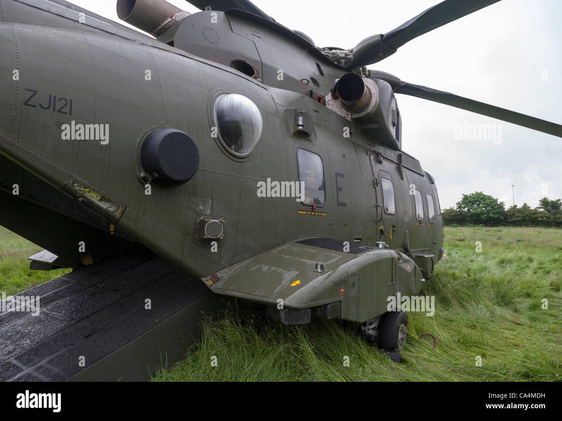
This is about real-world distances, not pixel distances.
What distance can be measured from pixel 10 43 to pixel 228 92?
1.82 metres

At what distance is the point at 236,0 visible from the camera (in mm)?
5148

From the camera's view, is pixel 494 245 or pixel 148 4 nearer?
pixel 148 4

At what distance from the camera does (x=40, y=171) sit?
242 centimetres

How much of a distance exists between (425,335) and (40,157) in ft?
15.5

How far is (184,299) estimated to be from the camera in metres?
3.43

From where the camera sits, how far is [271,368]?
3.14 metres

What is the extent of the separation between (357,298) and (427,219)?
552cm

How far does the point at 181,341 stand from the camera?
3.22m

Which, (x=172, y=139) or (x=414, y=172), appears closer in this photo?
(x=172, y=139)

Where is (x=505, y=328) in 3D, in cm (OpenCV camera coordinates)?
(330, 173, 521)

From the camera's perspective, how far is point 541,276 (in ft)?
29.0

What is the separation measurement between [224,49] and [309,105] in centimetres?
135

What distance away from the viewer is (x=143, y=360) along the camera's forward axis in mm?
2968

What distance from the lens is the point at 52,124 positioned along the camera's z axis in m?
2.47

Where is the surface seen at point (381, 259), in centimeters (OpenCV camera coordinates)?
(110, 54, 389)

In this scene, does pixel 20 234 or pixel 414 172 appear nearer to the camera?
pixel 20 234

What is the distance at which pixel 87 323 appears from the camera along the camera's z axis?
10.8 feet

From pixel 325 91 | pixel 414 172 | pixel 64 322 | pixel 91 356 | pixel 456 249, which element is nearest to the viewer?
pixel 91 356

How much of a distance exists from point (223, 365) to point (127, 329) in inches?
35.3

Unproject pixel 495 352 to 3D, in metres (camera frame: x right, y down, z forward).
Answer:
(2.50, 1.66, 4.14)

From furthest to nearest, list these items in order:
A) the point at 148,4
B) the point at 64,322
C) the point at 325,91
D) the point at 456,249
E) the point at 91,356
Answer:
the point at 456,249
the point at 325,91
the point at 148,4
the point at 64,322
the point at 91,356

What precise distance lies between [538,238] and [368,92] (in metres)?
23.4
